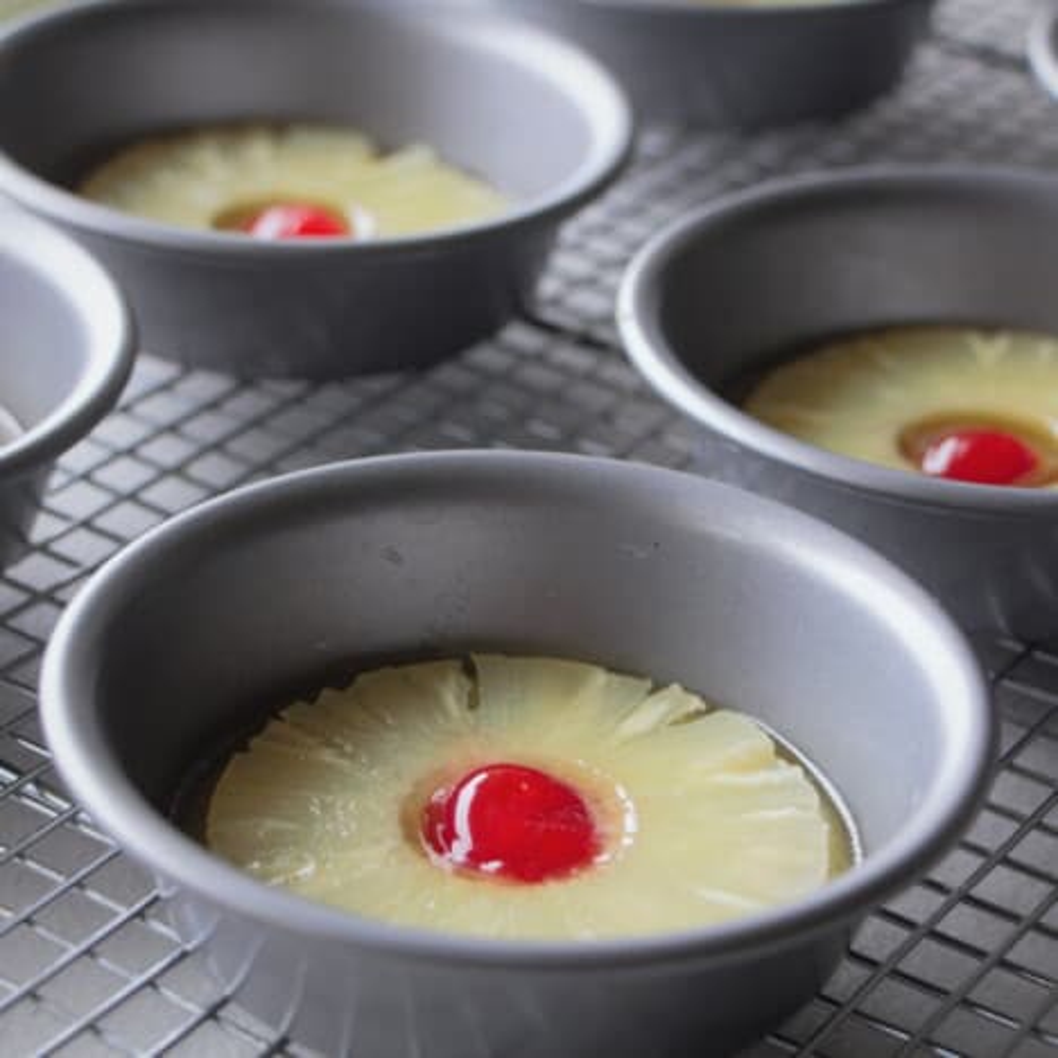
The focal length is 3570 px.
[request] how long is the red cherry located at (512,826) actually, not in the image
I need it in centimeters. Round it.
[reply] Probably 2 centimeters.
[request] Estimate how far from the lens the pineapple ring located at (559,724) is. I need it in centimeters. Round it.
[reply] 47 centimeters from the camera.
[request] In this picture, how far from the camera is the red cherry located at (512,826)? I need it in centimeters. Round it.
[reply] Roughly 44 centimeters.
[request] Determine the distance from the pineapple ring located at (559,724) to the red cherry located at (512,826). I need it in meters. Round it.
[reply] Roughly 0.03 meters in a straight line.
